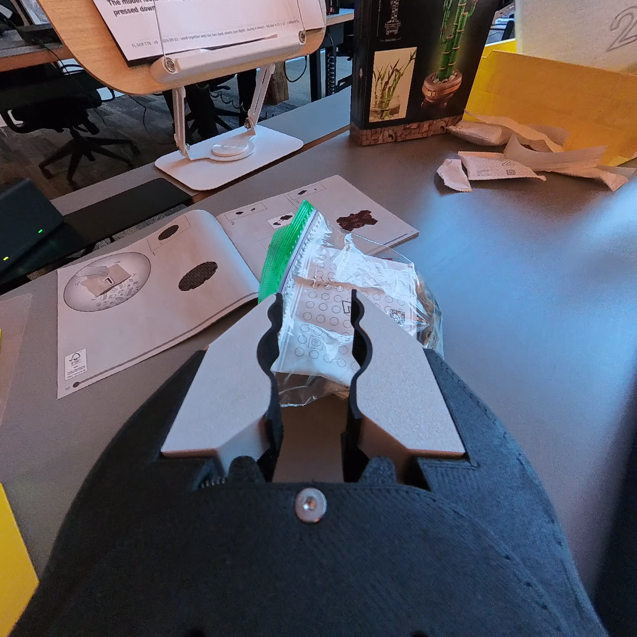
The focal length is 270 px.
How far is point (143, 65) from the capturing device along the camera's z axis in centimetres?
28.2

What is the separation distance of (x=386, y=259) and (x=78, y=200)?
1.532 feet

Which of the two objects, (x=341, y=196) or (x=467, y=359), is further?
(x=341, y=196)

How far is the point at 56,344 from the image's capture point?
0.24 m

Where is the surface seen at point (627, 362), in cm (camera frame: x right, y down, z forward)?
(24.7, 3.5, 21.3)

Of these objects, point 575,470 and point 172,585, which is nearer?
point 172,585

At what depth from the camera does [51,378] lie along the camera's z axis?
0.22 m

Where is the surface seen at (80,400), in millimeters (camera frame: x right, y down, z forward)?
(-188, 65, 211)

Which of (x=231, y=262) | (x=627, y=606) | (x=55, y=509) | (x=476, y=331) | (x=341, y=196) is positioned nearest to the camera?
(x=627, y=606)

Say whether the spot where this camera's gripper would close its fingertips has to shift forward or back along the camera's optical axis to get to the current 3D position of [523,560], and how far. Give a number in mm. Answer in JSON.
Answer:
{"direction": "back", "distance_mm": 107}

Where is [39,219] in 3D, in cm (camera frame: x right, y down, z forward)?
(-34.7, -12.3, 33.2)

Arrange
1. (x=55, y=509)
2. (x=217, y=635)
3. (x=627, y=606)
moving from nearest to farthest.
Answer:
(x=217, y=635) → (x=627, y=606) → (x=55, y=509)

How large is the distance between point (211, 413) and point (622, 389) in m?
0.29

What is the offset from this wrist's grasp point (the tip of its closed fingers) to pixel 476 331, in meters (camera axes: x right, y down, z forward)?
(0.140, 0.026, 0.084)

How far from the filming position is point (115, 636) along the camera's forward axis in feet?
0.12

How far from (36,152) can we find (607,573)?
12.249 feet

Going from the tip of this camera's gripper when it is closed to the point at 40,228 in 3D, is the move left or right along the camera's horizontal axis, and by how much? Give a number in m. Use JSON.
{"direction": "left", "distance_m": 0.348}

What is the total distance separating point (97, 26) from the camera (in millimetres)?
254

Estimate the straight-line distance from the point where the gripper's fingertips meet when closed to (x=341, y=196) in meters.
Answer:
0.28

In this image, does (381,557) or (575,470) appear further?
(575,470)

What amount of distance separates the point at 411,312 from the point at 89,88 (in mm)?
1702

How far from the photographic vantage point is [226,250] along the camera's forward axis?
29.4 cm

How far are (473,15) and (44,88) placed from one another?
4.981ft

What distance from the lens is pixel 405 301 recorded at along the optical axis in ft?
0.60

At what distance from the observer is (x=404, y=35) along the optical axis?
1.223 feet

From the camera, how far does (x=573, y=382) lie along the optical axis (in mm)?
205

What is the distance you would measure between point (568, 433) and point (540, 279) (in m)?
0.15
